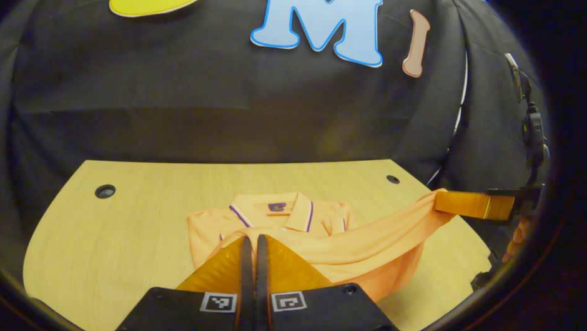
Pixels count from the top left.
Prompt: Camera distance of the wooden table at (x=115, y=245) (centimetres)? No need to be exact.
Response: about 24 centimetres

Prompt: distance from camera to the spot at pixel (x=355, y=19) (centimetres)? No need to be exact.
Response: about 44 centimetres

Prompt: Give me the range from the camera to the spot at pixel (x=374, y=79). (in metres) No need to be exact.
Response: about 0.58 metres

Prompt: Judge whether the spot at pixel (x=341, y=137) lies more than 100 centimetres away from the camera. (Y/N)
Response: N

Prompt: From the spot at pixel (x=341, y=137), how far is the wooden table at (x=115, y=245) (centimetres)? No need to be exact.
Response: about 72 centimetres

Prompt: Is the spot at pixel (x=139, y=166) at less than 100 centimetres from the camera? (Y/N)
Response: Y

